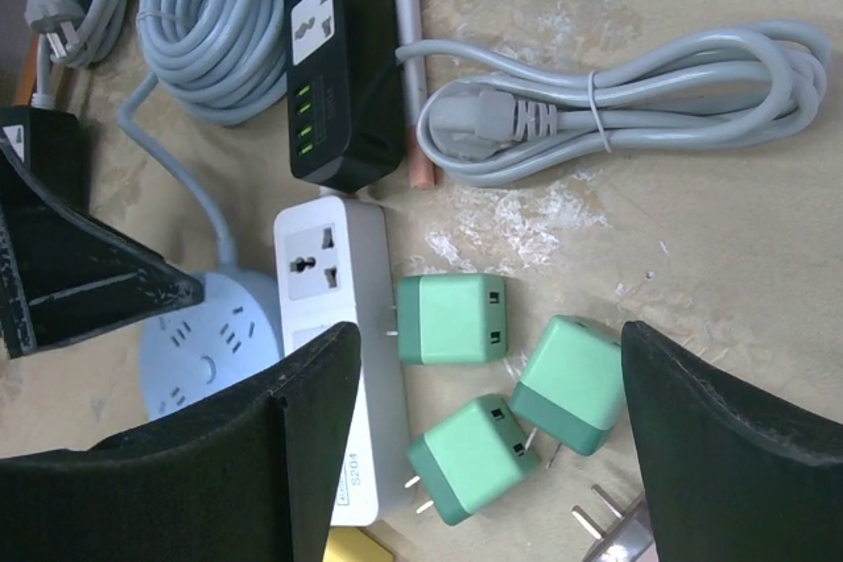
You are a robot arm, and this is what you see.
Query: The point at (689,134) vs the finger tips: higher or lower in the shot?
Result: In the shot, the point at (689,134) appears higher than the finger tips.
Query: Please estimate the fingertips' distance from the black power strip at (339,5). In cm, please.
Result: Approximately 19.9 cm.
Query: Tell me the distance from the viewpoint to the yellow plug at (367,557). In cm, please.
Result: Depth: 28.0 cm.
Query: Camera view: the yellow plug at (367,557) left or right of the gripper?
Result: Pretty sure it's left.
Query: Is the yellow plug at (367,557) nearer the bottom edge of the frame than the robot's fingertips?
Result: Yes.
